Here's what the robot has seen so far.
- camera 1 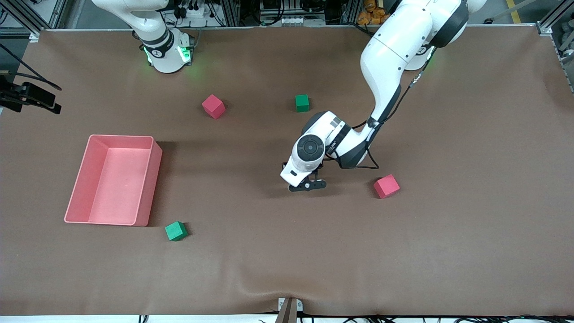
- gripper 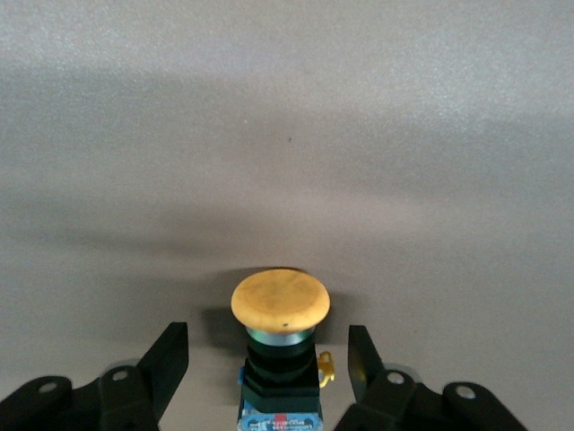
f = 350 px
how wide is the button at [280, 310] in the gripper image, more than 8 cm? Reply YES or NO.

NO

